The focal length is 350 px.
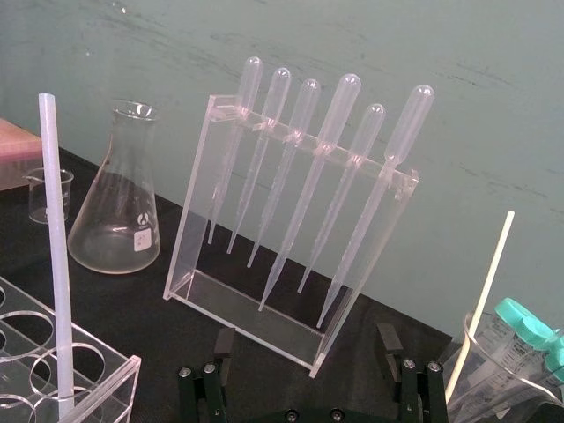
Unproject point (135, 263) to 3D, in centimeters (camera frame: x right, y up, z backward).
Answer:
(-14.4, -4.5, -33.2)

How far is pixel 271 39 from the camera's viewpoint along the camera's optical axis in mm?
635

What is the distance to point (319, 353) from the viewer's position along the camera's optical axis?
298 mm

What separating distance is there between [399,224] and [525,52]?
1.084ft

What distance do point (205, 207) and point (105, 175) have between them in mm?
92

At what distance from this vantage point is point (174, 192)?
0.821 metres

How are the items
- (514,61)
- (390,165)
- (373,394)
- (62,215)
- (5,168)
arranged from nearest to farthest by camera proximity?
(62,215) < (390,165) < (373,394) < (5,168) < (514,61)

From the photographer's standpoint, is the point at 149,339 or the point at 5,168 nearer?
the point at 149,339

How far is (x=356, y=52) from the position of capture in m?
0.595

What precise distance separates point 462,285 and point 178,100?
0.686 metres

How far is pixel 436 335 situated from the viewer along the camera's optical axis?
40.6 cm

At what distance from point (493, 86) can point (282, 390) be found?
54.6 centimetres

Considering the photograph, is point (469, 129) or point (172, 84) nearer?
point (469, 129)

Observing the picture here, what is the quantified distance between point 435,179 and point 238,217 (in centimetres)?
44.8

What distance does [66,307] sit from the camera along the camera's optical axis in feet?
0.548

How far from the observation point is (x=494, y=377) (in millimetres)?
240

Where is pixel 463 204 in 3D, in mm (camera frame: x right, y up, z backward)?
(314, 22, -611)

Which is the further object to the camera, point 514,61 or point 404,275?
point 404,275

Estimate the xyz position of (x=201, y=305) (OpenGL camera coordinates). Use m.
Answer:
(-0.079, -0.083, -0.325)

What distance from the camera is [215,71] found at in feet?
2.266

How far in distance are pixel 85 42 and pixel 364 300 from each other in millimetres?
815

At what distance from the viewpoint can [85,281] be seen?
309 millimetres

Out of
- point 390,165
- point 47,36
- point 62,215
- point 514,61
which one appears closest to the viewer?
point 62,215
